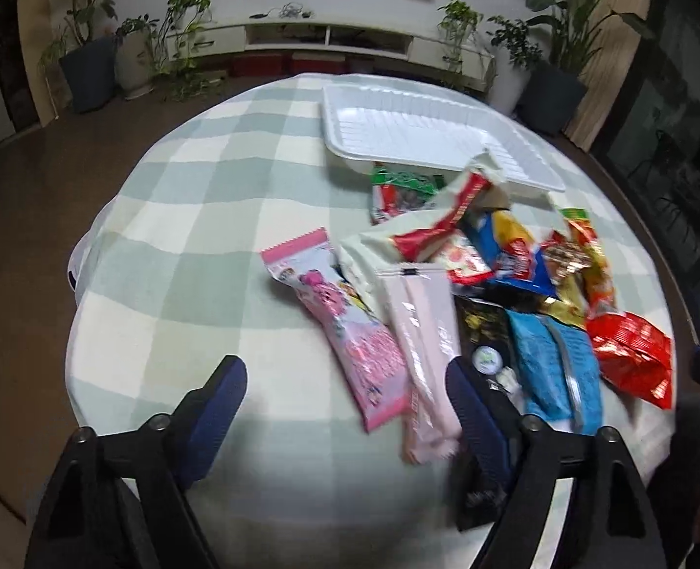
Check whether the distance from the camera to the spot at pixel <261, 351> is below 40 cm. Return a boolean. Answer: True
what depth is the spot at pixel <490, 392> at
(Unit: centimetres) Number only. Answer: 8.3
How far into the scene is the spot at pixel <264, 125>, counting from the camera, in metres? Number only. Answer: 0.290
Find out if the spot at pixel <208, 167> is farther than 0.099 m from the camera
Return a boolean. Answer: True
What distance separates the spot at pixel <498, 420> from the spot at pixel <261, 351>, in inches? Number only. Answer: 4.9
